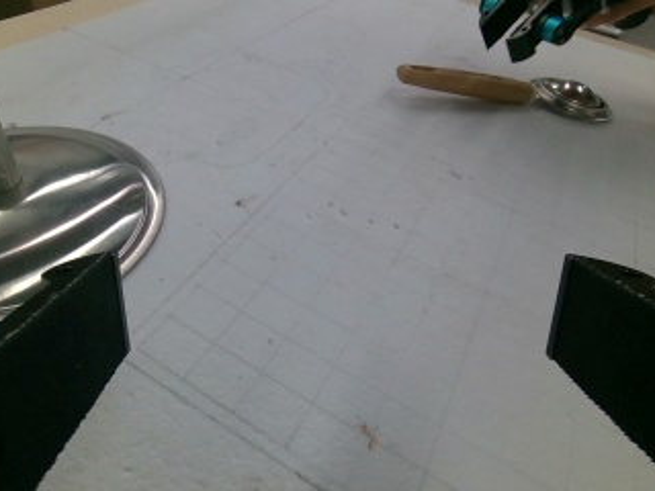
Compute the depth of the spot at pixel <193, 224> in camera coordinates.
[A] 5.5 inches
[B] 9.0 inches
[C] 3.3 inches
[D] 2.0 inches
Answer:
[B]
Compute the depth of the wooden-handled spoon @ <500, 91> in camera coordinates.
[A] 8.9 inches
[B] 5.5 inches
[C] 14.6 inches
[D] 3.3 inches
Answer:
[C]
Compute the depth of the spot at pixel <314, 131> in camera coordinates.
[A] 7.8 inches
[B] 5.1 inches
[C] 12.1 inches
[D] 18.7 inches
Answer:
[C]
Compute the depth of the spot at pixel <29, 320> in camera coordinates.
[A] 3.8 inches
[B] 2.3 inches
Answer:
[B]
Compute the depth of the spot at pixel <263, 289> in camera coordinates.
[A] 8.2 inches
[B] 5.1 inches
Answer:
[A]
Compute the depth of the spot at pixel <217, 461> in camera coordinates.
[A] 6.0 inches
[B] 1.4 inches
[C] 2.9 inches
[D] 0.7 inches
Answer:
[A]
